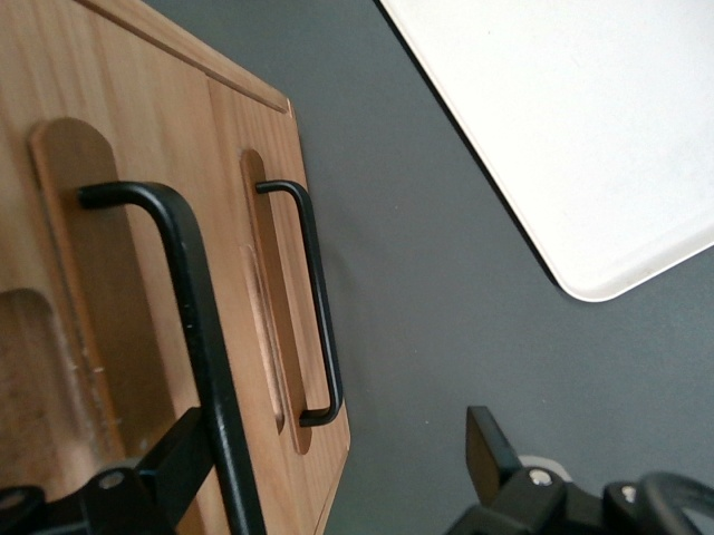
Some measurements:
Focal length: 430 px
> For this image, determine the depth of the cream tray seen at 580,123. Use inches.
14.0 in
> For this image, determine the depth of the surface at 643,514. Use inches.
3.3 in
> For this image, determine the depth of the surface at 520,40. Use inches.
13.8 in
